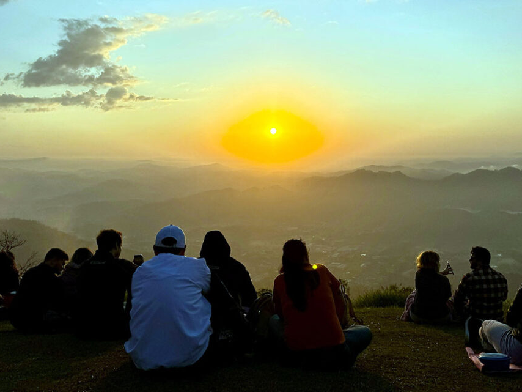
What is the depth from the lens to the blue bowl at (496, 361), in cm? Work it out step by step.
Edges: (478, 359), (510, 359)
Actual size across the line of sight: about 35.0 cm
Apparent size = 510 - 478 = 32 px
Focal length: about 500 px
Distance = focal length * actual size / apparent size = 500 * 35.0 / 32 = 546.9 cm
